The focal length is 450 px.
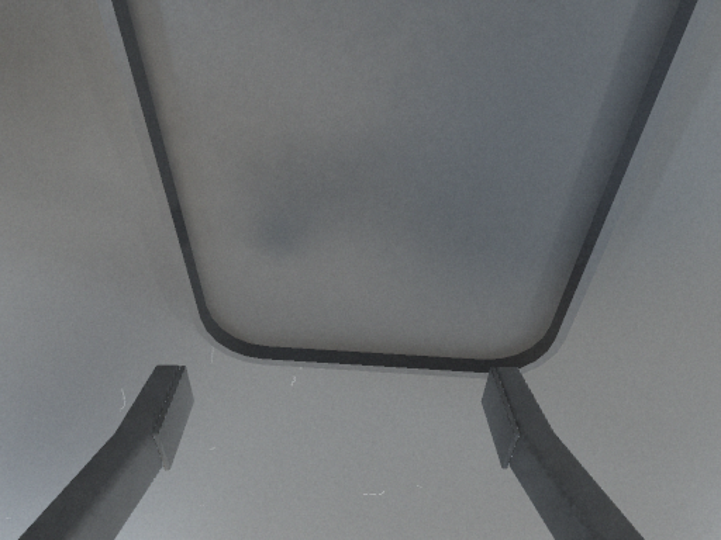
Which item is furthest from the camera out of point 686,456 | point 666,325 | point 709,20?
point 686,456

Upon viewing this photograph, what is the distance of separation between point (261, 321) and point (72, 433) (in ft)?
0.515

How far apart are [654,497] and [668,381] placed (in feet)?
0.350

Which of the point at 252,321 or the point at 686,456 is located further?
the point at 686,456

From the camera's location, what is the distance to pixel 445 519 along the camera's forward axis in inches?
11.46

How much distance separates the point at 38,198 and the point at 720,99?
0.700ft

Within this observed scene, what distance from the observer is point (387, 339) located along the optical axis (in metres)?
0.186

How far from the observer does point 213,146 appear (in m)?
0.138

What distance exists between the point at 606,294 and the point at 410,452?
0.437 ft

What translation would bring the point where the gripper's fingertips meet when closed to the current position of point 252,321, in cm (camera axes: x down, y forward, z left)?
(-0.9, 6.7, 3.8)

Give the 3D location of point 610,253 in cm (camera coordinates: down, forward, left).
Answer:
(-0.6, 15.7, -8.6)

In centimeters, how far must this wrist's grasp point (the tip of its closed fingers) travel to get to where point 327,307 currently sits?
6.2

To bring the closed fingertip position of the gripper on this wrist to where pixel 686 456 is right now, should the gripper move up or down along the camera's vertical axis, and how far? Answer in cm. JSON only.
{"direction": "down", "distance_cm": 6.5}

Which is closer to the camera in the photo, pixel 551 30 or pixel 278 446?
pixel 551 30

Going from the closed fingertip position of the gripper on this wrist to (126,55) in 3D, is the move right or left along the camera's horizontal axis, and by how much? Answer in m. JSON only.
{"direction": "left", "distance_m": 0.055}

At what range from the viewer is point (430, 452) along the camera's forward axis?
242 mm

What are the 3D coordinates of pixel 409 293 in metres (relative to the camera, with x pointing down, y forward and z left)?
(0.009, 0.170, -0.018)

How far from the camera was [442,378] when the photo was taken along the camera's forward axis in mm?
204

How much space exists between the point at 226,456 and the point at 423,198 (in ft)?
0.649

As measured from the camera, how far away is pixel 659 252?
155 millimetres

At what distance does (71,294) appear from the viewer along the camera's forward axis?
18.5 centimetres

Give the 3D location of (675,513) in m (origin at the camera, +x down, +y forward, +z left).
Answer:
(0.144, 0.268, -0.186)

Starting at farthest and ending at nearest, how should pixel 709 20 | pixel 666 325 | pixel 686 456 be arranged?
pixel 686 456 > pixel 666 325 > pixel 709 20

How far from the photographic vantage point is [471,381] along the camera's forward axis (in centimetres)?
20.4

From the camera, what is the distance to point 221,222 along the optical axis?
6.11 inches

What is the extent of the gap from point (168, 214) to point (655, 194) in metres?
0.154
